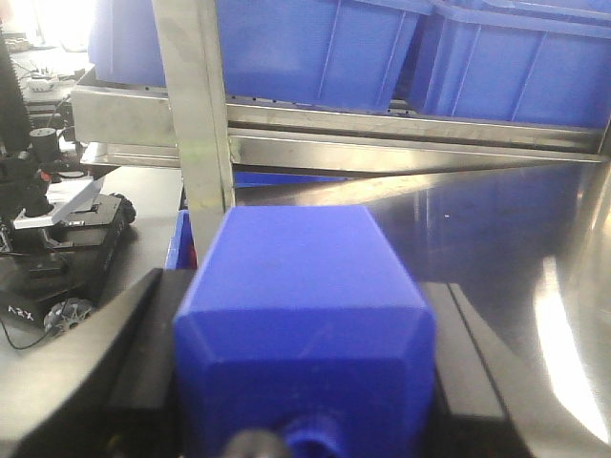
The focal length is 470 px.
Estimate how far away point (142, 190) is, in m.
2.00
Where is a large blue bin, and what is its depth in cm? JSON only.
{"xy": [304, 324], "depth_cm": 7.1}
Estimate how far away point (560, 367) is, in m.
0.37
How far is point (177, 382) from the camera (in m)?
0.08
